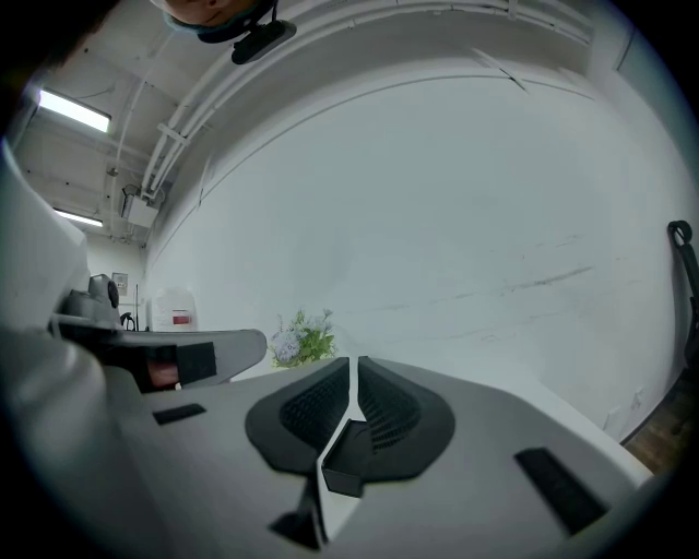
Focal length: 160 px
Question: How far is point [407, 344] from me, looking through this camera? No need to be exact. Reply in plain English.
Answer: It's about 42 cm away.

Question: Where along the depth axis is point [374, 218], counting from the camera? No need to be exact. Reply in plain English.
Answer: It's about 49 cm away.

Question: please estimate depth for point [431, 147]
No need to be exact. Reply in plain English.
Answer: Estimated at 45 cm.

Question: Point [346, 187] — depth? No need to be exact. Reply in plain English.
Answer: Roughly 54 cm.

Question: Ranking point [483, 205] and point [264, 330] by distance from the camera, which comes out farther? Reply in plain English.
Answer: point [264, 330]

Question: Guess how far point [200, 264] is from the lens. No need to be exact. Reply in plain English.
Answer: 91 cm or so.

